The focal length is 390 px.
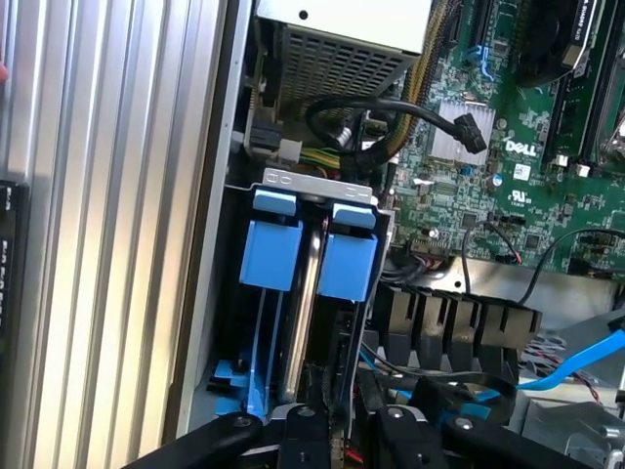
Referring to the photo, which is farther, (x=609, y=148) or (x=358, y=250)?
(x=609, y=148)

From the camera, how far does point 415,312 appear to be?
22.9 cm

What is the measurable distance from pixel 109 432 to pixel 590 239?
427mm

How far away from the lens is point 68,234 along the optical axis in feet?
0.965

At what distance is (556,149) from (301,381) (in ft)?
0.868

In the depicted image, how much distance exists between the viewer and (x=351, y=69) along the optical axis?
168 mm

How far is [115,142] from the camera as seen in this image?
0.955ft

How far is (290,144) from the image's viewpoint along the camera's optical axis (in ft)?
0.661

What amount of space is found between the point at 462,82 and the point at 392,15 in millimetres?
179

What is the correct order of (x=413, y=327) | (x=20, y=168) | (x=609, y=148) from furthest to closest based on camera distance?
(x=609, y=148)
(x=20, y=168)
(x=413, y=327)

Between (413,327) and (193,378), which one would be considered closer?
(193,378)

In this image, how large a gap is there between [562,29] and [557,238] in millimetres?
159

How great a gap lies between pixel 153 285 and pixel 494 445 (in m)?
0.277

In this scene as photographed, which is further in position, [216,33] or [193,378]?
[216,33]

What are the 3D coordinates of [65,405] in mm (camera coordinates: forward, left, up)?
(309, 200, -135)

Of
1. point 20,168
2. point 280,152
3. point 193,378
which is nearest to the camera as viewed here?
point 193,378

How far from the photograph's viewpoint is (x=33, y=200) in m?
0.288

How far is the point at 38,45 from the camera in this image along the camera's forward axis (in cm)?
27.8

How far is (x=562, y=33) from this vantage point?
0.233 meters

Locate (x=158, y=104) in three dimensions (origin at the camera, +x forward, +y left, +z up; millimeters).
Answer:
(292, 117, 103)

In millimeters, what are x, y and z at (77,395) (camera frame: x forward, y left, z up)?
(309, 190, -127)

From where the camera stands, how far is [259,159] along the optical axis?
0.611ft
